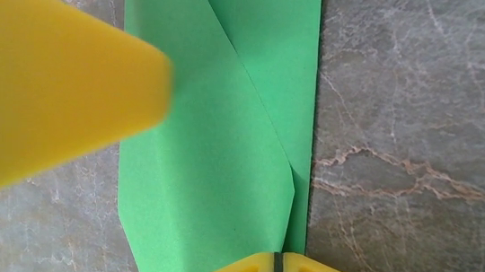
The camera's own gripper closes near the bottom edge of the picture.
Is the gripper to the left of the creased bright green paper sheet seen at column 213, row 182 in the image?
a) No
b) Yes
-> a) No
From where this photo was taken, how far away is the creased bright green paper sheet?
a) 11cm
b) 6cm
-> a) 11cm
